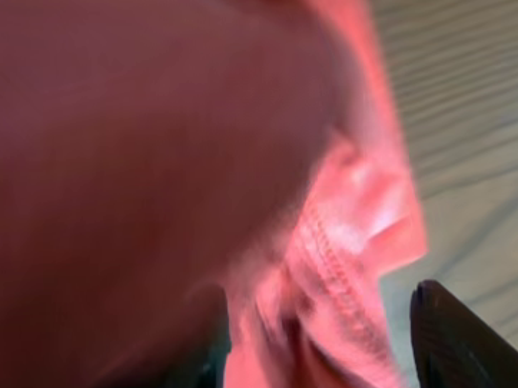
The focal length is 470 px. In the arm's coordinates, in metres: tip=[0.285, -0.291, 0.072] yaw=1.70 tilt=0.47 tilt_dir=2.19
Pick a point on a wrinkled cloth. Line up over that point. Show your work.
Wrinkled cloth: pixel (132, 148)
Where the gripper would land: (224, 183)
Gap right in the picture ≈ -0.029 m
Gap up in the picture ≈ 0.015 m
Picture right, in the arm's axes = (cos(yaw), sin(yaw)) = (cos(1.70), sin(1.70)) = (-0.129, 0.992)
Picture up, in the arm's axes = (-sin(yaw), cos(yaw)) = (-0.992, -0.129)
Move = gap right × picture right + gap up × picture up = -0.029 × (-0.129, 0.992) + 0.015 × (-0.992, -0.129) = (-0.011, -0.031) m
Target = tip + move = (0.285, -0.291) + (-0.011, -0.031) = (0.274, -0.322) m
Distance to move = √((-0.011)² + (-0.031)²) = 0.033 m
Lined up before the move (within 0.02 m)? 0.033 ≥ 0.02, so no
